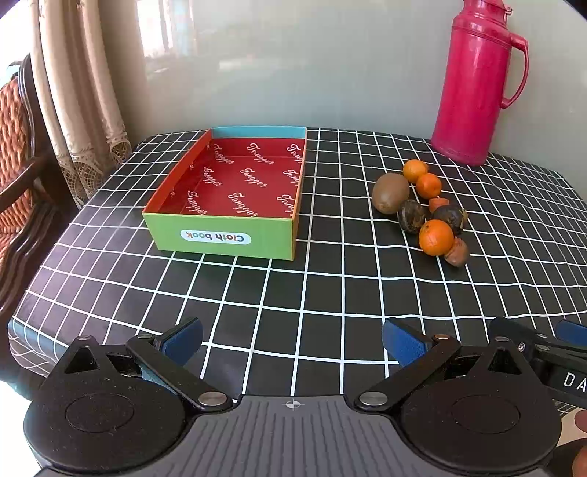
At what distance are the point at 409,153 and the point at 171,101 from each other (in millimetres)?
552

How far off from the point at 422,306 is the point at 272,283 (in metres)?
0.153

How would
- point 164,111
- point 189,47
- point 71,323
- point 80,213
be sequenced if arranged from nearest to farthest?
1. point 71,323
2. point 80,213
3. point 189,47
4. point 164,111

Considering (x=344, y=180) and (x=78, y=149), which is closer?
(x=344, y=180)

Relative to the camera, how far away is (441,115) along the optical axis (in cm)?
45.0

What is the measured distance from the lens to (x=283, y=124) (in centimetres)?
57.3

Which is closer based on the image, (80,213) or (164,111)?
(80,213)

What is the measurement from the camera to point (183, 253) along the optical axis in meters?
0.301

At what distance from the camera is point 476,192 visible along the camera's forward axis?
390 mm

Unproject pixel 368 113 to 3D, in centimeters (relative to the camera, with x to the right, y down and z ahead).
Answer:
(16.5, -30.5, 52.8)

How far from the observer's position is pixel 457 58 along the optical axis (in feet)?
1.121

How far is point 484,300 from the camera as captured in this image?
248mm

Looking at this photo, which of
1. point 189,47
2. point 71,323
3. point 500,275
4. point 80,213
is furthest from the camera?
point 189,47

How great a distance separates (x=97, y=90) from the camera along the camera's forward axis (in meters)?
0.445

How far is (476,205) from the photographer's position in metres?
0.365

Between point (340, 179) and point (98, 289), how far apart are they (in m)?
0.367

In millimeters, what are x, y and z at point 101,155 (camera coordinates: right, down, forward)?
(-500, -254, 554)

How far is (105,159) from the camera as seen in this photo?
56.9 cm

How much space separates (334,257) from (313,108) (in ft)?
1.314

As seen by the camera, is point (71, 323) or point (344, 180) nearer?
point (71, 323)

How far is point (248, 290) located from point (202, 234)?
75 mm

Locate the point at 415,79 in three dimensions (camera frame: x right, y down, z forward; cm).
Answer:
(26.0, -36.7, 45.3)

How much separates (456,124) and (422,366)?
21.01 inches
